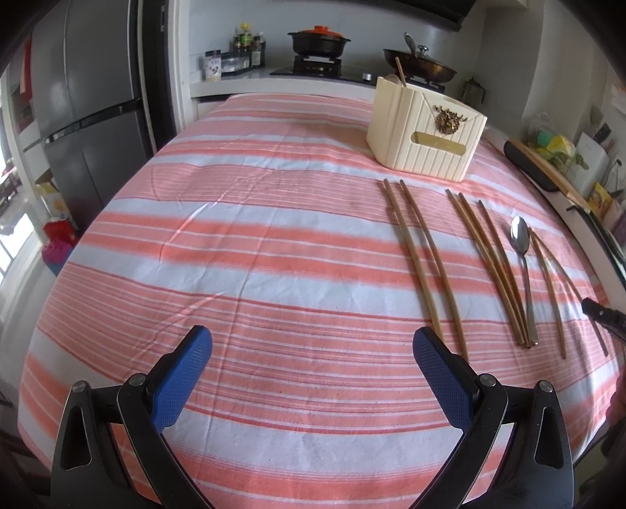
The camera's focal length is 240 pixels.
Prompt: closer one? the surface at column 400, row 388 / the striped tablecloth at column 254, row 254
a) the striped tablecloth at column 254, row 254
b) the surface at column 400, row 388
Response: b) the surface at column 400, row 388

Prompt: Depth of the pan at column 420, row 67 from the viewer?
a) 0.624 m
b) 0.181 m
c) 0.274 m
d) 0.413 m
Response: a) 0.624 m

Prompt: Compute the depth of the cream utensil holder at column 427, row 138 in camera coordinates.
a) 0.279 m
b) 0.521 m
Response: a) 0.279 m

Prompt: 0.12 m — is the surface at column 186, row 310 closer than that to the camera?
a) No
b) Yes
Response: a) No

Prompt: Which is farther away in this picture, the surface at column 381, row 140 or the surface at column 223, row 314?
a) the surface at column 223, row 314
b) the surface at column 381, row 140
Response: b) the surface at column 381, row 140

